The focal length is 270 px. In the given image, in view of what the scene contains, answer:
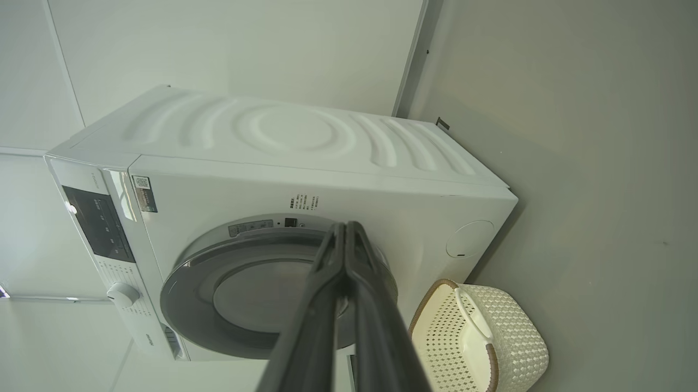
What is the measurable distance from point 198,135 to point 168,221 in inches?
6.19

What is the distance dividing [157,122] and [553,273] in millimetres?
762

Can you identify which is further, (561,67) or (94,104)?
(94,104)

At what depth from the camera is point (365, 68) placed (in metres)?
0.938

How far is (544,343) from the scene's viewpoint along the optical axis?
0.469 m

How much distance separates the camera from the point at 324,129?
2.025 feet

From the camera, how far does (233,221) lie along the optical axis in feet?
1.475

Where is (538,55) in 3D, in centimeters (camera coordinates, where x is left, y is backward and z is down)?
(-38.7, -52.6, -28.4)

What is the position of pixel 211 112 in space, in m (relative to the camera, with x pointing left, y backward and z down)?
(0.282, -0.567, -0.178)

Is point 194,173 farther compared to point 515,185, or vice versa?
point 515,185

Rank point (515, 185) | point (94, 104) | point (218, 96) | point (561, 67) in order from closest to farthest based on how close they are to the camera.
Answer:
point (561, 67), point (515, 185), point (218, 96), point (94, 104)

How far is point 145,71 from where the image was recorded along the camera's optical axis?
0.841 meters

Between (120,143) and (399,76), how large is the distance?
2.810ft

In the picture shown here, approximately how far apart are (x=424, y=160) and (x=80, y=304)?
1592 mm

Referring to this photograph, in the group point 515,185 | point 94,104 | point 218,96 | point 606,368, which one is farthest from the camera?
point 94,104

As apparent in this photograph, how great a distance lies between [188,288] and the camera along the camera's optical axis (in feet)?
1.532

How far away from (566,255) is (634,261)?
0.099 metres

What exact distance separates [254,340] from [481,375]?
534 millimetres

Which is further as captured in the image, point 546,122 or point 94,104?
point 94,104

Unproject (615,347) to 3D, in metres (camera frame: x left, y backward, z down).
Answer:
(-0.384, -0.362, 0.214)

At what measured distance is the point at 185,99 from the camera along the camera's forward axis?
1.972 ft

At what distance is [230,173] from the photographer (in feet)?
1.326

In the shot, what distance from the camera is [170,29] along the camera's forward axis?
79.3cm
